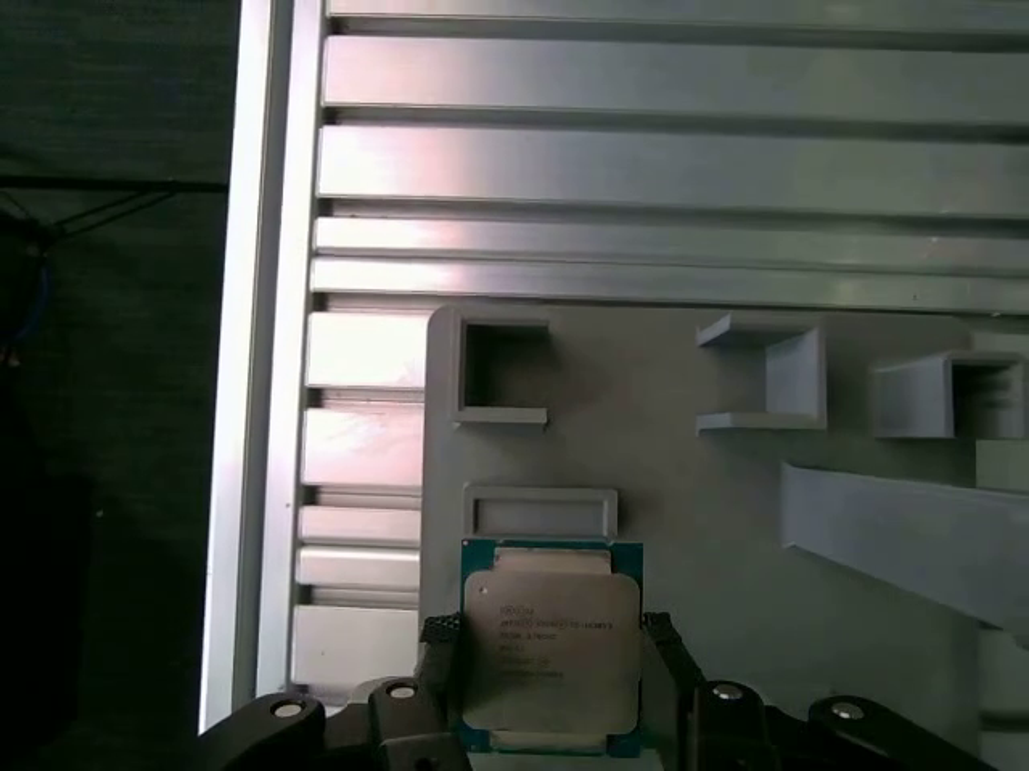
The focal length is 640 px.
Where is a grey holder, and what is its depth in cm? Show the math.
Position in the image: (949, 394)
Opposite edges: (950, 352), (950, 437)
Size in pixels = 437 - 352 = 85 px
True size ~ 2.9 cm
Depth = focal length * true size / size in pixels = 640 * 2.9 / 85 = 21.8 cm
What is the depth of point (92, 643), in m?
1.081
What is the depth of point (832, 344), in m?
0.253
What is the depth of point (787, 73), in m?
0.266
